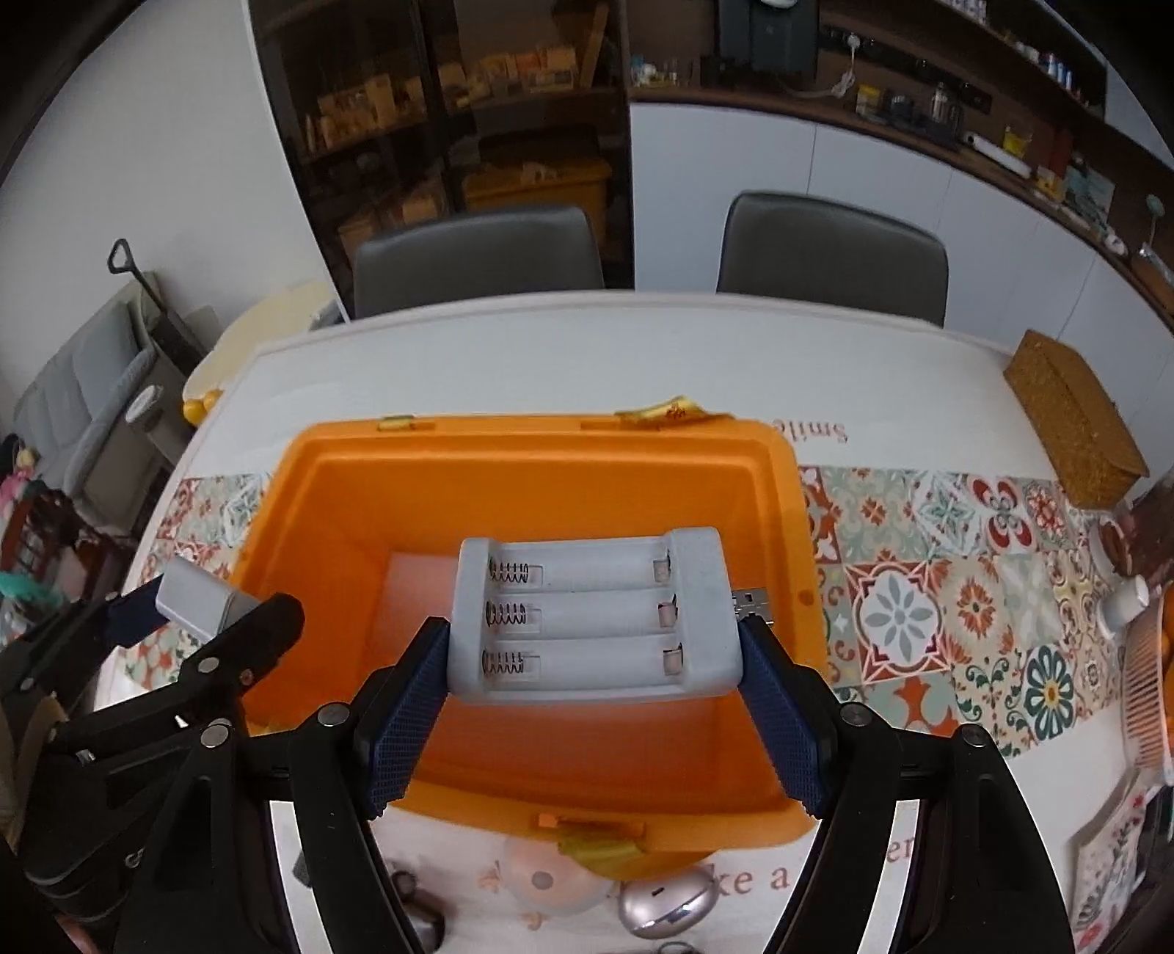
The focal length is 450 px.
What length does the white battery holder at x=633, y=617 have?
[a] 3.9 centimeters [b] 2.1 centimeters [c] 7.3 centimeters
c
Is the white battery holder at x=633, y=617 nearer the camera than the orange bin, or is it the reverse?
[a] the white battery holder [b] the orange bin
a
